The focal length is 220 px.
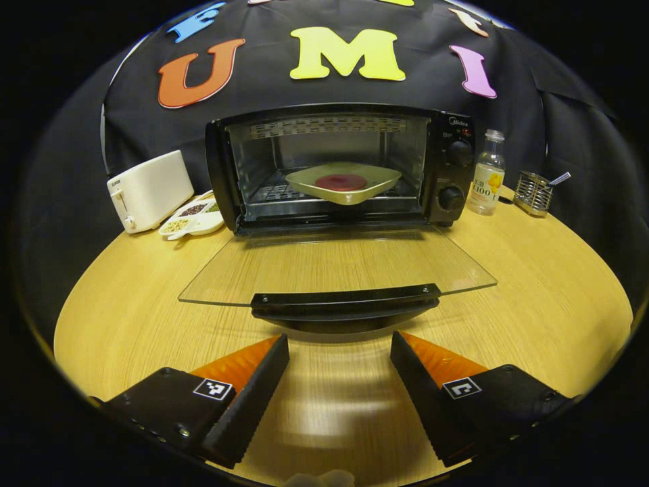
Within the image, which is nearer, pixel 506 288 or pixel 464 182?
pixel 506 288

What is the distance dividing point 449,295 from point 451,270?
0.040 metres

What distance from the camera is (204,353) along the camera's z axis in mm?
141

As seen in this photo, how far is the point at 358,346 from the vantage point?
0.484 ft

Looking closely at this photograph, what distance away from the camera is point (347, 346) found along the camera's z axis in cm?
14.8

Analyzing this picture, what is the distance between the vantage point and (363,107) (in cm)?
18.2

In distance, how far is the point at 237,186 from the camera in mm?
249

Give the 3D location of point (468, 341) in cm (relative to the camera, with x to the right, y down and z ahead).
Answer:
(11.7, 9.2, 13.2)

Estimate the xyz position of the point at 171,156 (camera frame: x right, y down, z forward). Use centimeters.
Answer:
(-36.6, -23.2, 37.4)

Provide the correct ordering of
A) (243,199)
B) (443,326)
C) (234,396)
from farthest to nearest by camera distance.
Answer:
(243,199)
(443,326)
(234,396)

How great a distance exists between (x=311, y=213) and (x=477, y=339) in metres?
0.242

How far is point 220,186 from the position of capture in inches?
9.28

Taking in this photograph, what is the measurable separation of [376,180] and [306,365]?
26.1cm

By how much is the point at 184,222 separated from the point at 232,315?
26.9 cm

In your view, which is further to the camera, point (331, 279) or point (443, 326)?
point (331, 279)

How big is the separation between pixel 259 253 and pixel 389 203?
0.180m

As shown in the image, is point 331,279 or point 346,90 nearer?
point 331,279

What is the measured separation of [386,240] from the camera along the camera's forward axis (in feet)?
0.873

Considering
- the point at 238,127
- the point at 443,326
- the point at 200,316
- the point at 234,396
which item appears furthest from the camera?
the point at 238,127

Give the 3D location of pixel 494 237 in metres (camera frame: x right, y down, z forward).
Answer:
(0.251, -0.012, 0.248)

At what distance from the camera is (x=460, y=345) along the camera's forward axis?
0.131 metres

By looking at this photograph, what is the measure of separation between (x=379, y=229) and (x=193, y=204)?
389 millimetres

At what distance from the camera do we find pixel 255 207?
277 millimetres
